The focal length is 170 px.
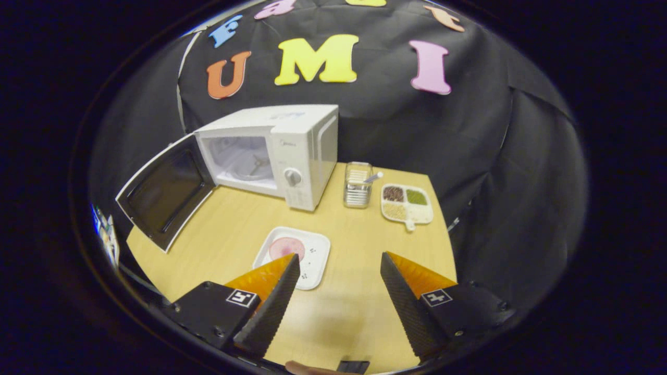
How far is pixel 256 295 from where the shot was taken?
0.223 feet

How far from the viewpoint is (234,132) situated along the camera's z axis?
34.3cm

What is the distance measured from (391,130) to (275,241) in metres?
0.616

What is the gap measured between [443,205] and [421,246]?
22.90 inches

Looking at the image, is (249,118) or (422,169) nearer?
(249,118)

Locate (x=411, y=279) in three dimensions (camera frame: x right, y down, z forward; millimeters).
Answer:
(54, 71, 91)

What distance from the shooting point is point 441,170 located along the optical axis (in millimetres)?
665

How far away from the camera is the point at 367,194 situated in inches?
18.43

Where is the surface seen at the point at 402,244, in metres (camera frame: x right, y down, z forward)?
(0.166, 0.149, 0.366)

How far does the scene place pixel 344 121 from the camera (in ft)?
2.078

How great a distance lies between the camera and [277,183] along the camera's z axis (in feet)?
1.448

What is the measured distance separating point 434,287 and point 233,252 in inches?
16.27

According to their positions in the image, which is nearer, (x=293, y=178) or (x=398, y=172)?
(x=293, y=178)

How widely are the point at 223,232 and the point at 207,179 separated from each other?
10.39 inches

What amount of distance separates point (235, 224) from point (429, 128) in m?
0.797

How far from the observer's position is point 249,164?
0.536 m

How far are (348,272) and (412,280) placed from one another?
0.252 meters

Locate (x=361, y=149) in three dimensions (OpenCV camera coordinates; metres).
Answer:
(0.118, -0.207, 0.701)

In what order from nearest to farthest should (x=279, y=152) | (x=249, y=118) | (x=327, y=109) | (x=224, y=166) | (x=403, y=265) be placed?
(x=403, y=265) → (x=279, y=152) → (x=249, y=118) → (x=327, y=109) → (x=224, y=166)

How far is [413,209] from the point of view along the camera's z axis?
17.66 inches

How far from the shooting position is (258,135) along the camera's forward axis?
338mm

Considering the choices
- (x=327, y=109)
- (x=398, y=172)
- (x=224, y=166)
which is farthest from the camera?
(x=398, y=172)
